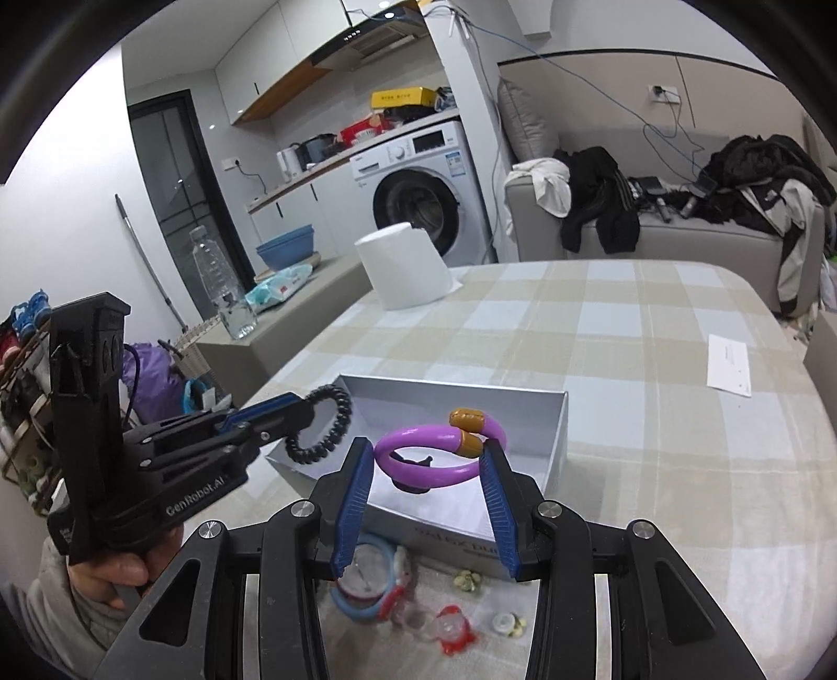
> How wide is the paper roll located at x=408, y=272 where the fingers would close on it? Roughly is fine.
12 cm
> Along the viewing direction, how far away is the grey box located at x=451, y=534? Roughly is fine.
13 cm
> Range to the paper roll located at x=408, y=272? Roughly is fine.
48 cm
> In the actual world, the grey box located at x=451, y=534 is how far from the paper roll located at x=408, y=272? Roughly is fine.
41 cm
